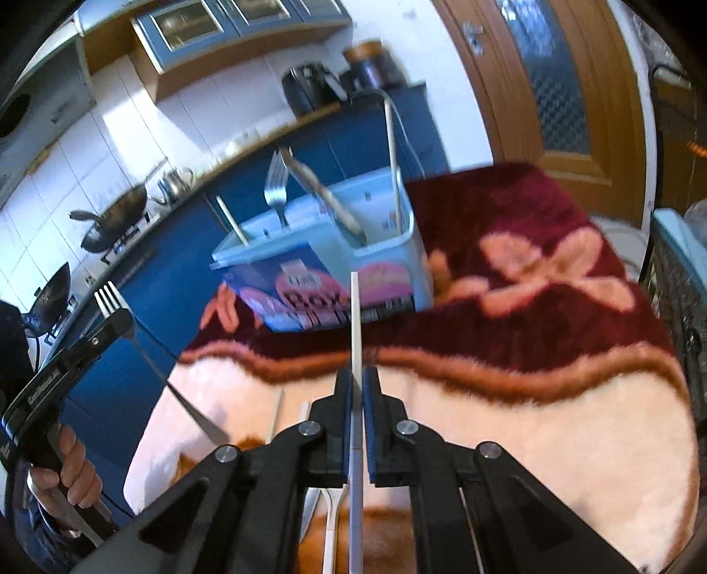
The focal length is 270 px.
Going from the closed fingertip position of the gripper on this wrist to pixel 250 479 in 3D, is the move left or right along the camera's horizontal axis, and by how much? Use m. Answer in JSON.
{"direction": "left", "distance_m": 0.029}

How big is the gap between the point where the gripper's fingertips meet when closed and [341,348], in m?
0.110

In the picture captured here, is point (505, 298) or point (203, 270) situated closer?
point (505, 298)

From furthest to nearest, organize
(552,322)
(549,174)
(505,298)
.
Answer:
(549,174), (505,298), (552,322)

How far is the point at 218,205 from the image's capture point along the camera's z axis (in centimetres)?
67.6

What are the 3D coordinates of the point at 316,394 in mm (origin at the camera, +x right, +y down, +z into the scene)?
(-31, 72, 213)

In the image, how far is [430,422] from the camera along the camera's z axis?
15.8cm

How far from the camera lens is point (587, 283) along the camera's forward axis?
0.164 meters

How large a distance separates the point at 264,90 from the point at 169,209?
3.227 feet

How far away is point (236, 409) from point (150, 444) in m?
0.178

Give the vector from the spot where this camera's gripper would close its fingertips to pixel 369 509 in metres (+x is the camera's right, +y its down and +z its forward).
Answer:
(0.008, 0.087, 0.002)

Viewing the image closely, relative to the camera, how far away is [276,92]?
3.509 ft

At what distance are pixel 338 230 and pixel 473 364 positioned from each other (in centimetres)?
13.4

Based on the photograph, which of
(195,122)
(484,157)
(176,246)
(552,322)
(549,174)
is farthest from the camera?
(484,157)

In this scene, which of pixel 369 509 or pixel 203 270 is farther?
pixel 203 270

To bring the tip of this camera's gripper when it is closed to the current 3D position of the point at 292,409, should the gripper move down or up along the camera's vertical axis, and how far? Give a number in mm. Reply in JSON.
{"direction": "down", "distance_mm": 50}

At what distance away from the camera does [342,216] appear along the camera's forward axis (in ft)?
0.748

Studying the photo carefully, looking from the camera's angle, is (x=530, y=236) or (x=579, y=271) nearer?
(x=579, y=271)

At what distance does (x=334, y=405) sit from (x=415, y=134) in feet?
4.623

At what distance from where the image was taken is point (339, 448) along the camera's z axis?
0.072 m

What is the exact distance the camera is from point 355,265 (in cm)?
20.2

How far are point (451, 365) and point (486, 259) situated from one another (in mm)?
127

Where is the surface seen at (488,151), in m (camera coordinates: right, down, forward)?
(0.723, -0.833, 1.152)

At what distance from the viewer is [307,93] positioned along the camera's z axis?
909mm

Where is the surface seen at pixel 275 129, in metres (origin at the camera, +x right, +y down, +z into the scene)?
(-0.411, -0.926, 1.151)

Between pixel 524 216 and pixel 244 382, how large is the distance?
36.2 centimetres

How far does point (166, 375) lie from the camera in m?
0.670
